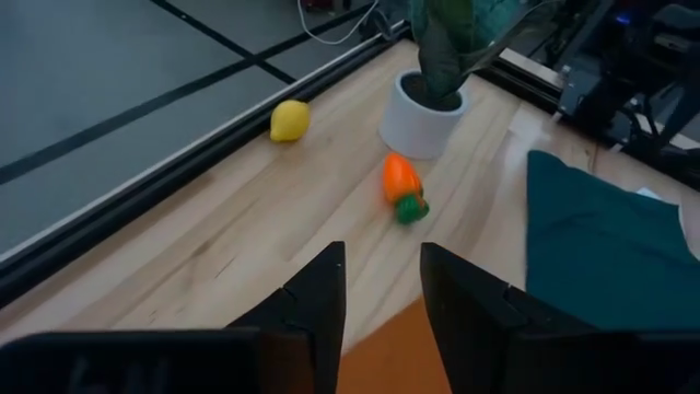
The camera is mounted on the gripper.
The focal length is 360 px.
Prompt: To crop this photo so the carrot stays in but the yellow fruit at x=290, y=119 is cut off, which side should I trim from, right or left?
Response: left

Prompt: From the camera's view, to catch the yellow fruit at x=290, y=119 before it topples sideways into the carrot, put the support on its right or left side?
Response: right

